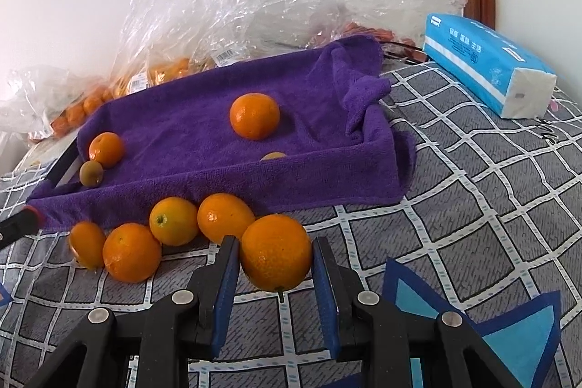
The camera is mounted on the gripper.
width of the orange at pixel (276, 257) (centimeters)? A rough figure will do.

3

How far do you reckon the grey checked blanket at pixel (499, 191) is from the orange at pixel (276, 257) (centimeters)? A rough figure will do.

15

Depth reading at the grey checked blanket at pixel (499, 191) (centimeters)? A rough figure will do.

14

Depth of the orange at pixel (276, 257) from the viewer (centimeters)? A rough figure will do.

10

